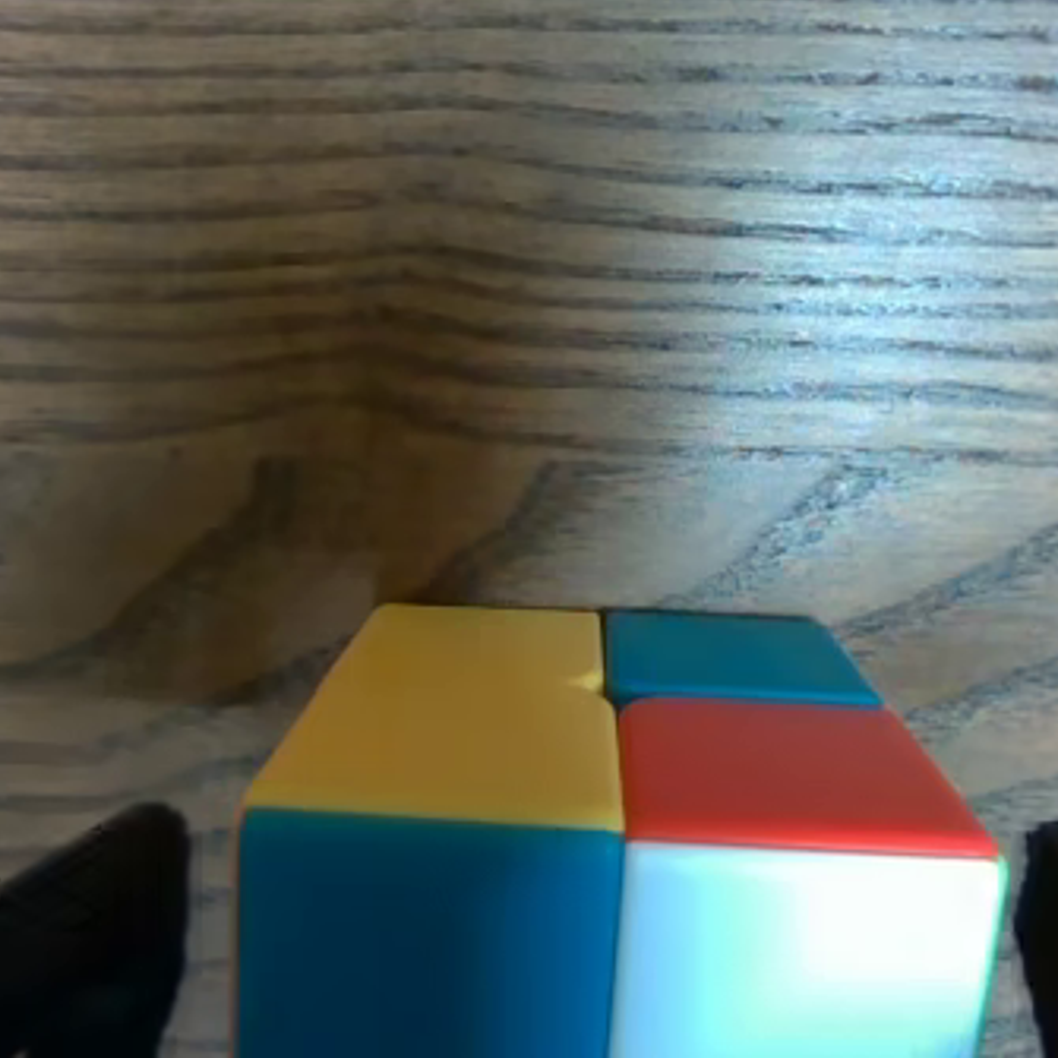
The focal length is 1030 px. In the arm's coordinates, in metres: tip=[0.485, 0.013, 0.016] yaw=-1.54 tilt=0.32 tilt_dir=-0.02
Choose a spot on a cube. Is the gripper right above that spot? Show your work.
Cube: at (541, 709)
Spot straight below the gripper: (598, 856)
Error right in the picture ≈ -0.005 m
Error up in the picture ≈ 0.018 m
Picture right, in the arm's axes = (cos(yaw), sin(yaw)) = (cos(-1.54), sin(-1.54)) = (0.031, -1.000)
Picture up, in the arm's axes = (-sin(yaw), cos(yaw)) = (1.000, 0.031)
Move = error right × picture right + error up × picture up = -0.005 × (0.031, -1.000) + 0.018 × (1.000, 0.031) = (0.018, 0.006) m
New position = tip + move = (0.485, 0.013) + (0.018, 0.006) = (0.503, 0.019) m
Distance to move = √(0.018² + 0.006²) = 0.019 m
Lined up (within 0.02 m)? 0.019 < 0.02, so yes
